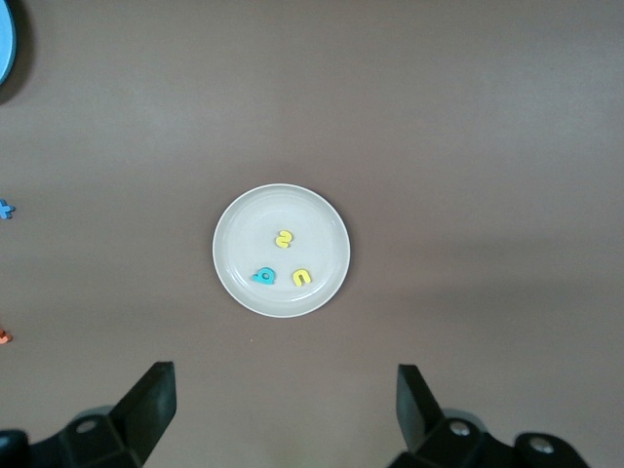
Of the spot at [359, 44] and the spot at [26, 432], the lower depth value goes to the spot at [359, 44].
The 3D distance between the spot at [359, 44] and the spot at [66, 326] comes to 623 millimeters.
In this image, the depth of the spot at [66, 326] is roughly 604 millimeters.
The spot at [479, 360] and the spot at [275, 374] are 324 millimeters apart.
